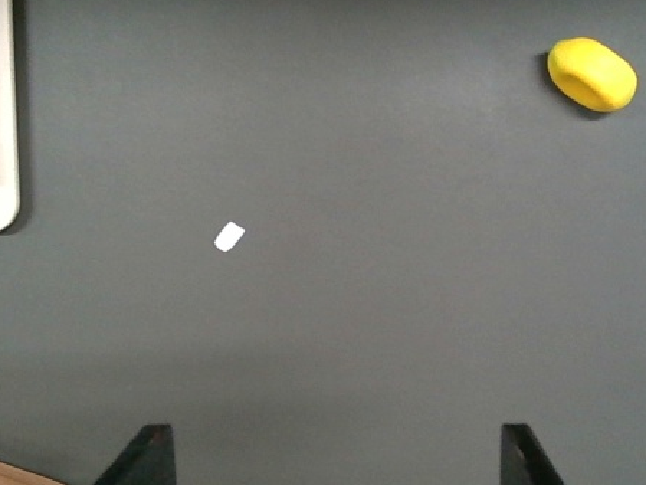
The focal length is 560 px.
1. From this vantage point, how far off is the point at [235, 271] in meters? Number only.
0.559
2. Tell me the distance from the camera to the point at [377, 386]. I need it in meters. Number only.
0.557
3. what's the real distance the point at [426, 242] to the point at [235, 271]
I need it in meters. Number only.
0.191
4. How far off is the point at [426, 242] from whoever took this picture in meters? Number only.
0.537
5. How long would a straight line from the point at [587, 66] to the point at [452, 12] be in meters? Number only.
0.137
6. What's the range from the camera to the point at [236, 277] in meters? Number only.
0.559
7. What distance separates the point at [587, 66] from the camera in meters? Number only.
0.458
